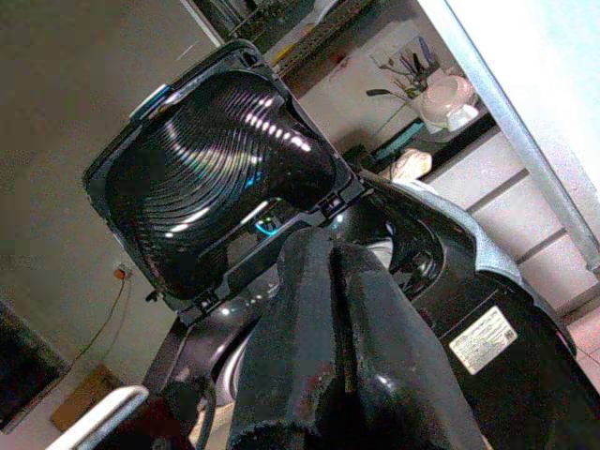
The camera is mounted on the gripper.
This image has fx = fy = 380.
the machine located at x=220, y=151 z distance from camera = 29 inches
range the point at x=540, y=118 to the machine located at x=220, y=151 = 22 inches
distance camera to the point at x=318, y=273 = 3 inches
the point at x=470, y=320 depth estimate = 16 inches
farther object (the point at x=387, y=308 | the point at x=265, y=193) = The point at x=265, y=193
